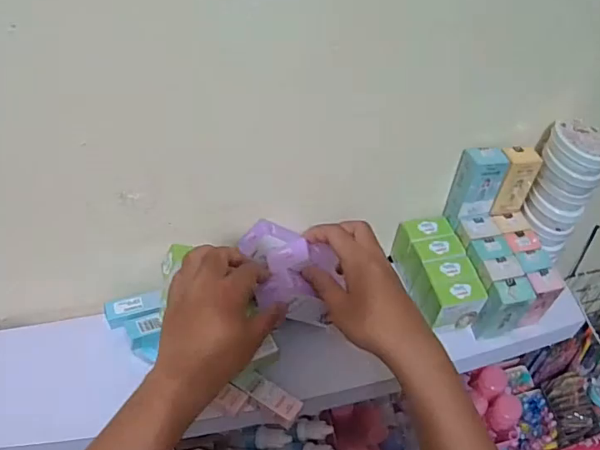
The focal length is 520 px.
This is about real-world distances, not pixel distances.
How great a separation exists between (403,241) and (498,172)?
0.139 m

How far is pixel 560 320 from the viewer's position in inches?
23.08

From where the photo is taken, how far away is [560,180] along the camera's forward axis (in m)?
0.544

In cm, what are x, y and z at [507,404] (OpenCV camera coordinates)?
(32.2, 26.2, 70.1)

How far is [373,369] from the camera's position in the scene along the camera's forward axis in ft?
1.763

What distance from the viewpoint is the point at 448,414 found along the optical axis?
38.1cm

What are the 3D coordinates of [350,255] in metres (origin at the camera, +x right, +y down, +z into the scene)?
(0.045, 0.026, 0.452)

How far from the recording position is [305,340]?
538 mm

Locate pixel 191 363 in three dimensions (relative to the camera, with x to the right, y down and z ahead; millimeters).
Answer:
(-82, 105, 374)

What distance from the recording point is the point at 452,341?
1.838 ft

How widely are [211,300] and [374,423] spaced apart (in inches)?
15.49

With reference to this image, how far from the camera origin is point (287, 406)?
476 mm

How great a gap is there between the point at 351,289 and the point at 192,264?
0.472ft

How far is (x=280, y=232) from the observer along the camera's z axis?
0.526m

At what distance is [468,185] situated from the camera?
0.548m
